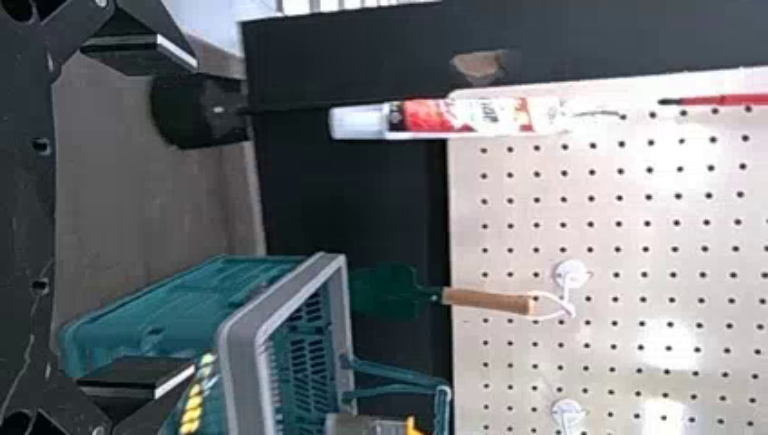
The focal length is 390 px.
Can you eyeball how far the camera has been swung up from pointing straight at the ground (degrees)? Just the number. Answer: 79
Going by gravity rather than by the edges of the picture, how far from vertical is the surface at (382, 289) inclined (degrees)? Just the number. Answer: 6
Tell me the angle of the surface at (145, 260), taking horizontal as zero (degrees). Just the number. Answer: 0
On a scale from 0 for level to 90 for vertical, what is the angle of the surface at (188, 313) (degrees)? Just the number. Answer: 88
